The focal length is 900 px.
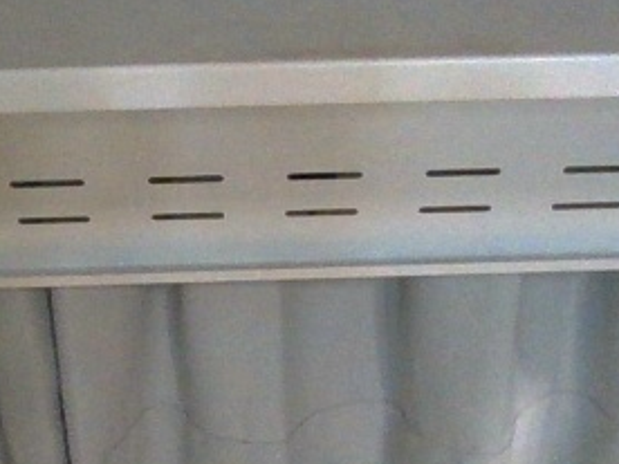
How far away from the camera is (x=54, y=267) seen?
0.553m

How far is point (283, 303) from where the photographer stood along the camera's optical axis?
72.8 cm

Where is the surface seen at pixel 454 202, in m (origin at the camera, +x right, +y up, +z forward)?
(0.089, 0.018, 0.580)

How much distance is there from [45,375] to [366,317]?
0.264 metres

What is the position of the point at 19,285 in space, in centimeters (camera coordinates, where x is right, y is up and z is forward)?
(-18.8, -3.4, 55.9)

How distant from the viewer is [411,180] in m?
0.564

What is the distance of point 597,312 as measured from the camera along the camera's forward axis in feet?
2.490

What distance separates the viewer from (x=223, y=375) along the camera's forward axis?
68.7cm

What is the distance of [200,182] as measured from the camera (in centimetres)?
51.1

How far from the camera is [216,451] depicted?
28.07 inches

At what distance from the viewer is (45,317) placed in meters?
0.642

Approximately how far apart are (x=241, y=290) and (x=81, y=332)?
20.9 cm

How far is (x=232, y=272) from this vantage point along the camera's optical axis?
1.888ft

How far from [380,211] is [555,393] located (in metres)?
0.291

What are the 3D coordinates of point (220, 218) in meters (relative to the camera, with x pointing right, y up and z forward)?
(-0.054, 0.008, 0.541)
